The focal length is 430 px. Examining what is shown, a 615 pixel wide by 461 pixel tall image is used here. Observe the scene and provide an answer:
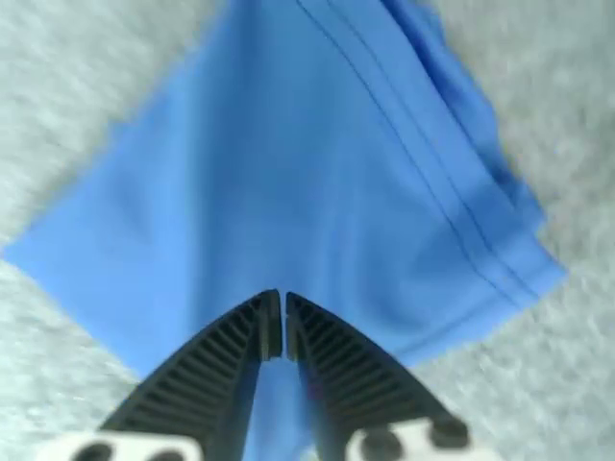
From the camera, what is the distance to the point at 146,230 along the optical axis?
183 millimetres

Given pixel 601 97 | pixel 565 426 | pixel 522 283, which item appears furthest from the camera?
pixel 565 426

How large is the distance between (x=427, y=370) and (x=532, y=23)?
0.148m

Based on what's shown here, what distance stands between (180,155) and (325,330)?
10.0 centimetres

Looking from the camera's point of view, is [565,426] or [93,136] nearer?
[93,136]

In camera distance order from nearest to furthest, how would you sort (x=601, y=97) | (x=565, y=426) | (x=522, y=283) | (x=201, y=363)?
(x=201, y=363)
(x=601, y=97)
(x=522, y=283)
(x=565, y=426)

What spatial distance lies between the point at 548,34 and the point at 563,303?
110 millimetres

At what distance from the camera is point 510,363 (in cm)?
19.8

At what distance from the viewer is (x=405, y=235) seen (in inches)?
7.17

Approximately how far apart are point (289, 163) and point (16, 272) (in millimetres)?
128

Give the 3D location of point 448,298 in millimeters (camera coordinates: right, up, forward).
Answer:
(62, -29, 189)

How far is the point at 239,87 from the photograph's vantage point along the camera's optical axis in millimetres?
168

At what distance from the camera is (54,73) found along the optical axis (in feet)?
0.551

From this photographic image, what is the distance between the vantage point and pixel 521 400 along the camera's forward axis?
20.3 cm

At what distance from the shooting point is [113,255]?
0.186 metres

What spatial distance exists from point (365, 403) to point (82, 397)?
0.172m

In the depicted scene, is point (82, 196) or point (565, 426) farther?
point (565, 426)

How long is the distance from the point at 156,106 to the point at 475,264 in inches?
5.73

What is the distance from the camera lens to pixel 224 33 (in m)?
0.163

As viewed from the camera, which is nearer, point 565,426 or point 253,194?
point 253,194

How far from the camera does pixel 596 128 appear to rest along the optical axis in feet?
0.556

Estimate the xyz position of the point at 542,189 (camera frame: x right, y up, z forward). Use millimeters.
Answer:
(96, 17, 176)

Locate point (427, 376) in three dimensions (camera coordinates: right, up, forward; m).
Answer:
(0.056, -0.067, 0.200)
